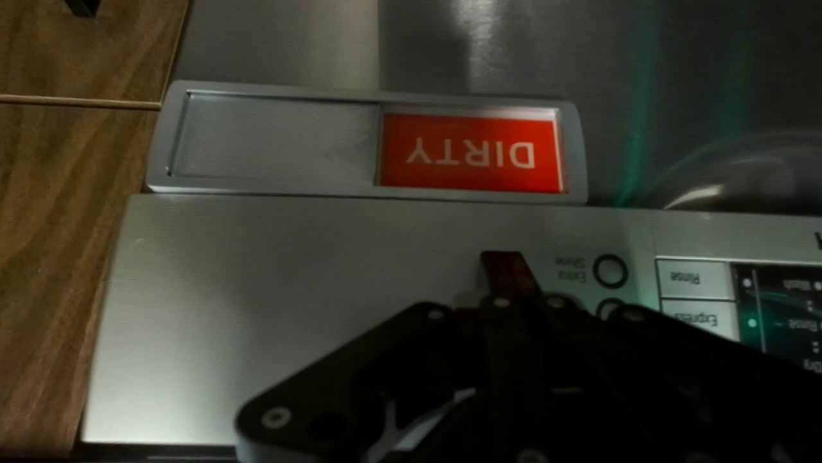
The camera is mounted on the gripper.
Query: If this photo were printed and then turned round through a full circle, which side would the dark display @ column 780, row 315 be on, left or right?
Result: right
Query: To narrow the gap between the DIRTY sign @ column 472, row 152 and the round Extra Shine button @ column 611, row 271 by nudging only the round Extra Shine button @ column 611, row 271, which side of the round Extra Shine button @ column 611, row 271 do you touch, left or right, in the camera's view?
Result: right
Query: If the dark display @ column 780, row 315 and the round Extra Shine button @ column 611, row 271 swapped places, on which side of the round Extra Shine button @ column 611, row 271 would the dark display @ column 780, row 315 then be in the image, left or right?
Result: left
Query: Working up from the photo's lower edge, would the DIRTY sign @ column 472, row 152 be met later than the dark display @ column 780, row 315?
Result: yes
